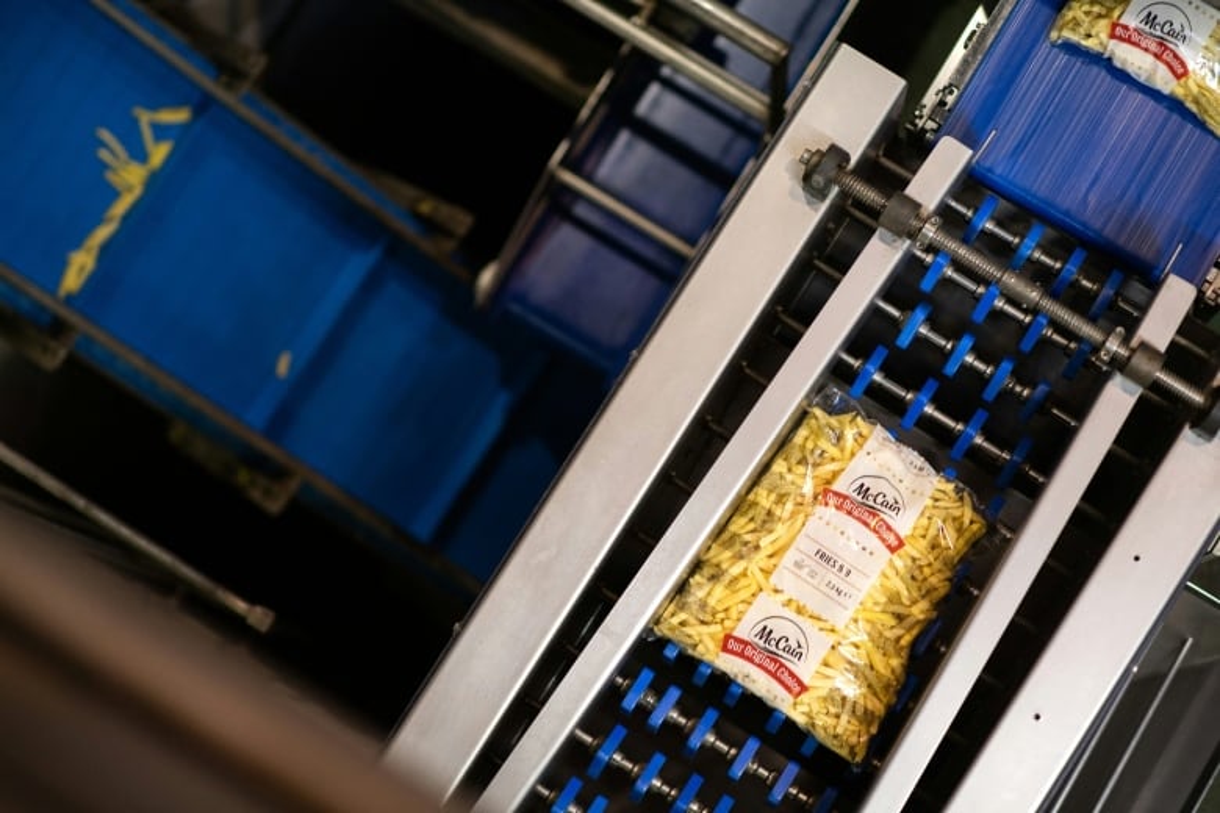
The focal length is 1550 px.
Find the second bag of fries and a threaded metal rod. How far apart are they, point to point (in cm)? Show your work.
Second bag of fries: pixel (826, 574), depth ≈ 198.9 cm
Threaded metal rod: pixel (1019, 288), depth ≈ 195.0 cm
Offset across the image ≈ 43.5 cm
Depth offset = 198.9 - 195.0 = 3.9 cm
Straight-line distance = √(offset across the image² + depth offset²) = √(43.5² + 3.9²) = 43.7 cm
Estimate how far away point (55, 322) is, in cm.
289.7
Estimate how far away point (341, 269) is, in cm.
287.0
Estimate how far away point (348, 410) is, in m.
2.904
